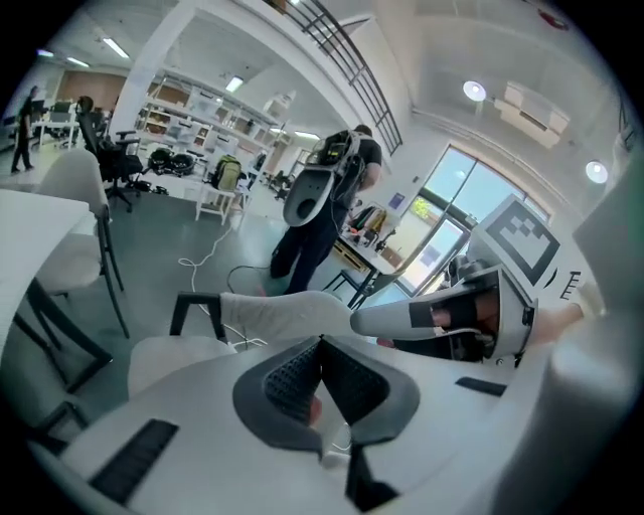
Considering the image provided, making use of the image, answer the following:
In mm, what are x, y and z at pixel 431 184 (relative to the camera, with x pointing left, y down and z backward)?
(-3036, -2067, -3428)

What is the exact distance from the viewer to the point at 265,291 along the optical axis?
1.367 meters

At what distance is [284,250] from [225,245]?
716 millimetres

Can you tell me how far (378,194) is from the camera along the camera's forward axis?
4.172 m

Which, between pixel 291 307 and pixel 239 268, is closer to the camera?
pixel 291 307

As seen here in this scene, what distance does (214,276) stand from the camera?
1151 millimetres

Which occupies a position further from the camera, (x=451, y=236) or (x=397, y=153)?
(x=397, y=153)

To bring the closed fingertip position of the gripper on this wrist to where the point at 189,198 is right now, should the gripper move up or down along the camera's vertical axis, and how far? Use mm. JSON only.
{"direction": "up", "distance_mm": 991}

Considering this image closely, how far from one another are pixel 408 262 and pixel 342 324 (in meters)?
4.195

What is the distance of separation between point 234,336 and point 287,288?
0.771 meters

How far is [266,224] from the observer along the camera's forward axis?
2590mm

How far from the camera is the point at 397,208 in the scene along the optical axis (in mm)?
3914

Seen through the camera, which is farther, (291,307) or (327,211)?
(327,211)

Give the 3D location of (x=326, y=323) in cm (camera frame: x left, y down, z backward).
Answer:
(-1.4, 16.6, -37.7)

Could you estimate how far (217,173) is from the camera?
1.428m

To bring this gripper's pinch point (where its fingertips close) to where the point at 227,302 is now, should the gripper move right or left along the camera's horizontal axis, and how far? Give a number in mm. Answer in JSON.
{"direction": "left", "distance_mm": 284}

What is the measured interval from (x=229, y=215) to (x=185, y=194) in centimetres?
82.2

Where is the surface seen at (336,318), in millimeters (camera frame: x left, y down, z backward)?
(-40, 151, -373)

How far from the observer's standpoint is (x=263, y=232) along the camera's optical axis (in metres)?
2.282

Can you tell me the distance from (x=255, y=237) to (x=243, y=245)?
33.5 centimetres

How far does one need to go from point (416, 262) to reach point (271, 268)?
3841mm

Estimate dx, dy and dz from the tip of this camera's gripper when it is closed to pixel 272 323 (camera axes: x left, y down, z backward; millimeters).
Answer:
(152, 136, -309)

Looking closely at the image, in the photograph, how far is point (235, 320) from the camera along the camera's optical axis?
0.424m

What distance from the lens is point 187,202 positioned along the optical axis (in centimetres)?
170.7

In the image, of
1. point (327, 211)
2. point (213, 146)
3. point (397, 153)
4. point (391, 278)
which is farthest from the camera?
point (397, 153)

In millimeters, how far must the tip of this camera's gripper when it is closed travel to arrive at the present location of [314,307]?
294

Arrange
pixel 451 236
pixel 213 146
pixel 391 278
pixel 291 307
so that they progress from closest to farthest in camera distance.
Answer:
pixel 291 307, pixel 391 278, pixel 213 146, pixel 451 236
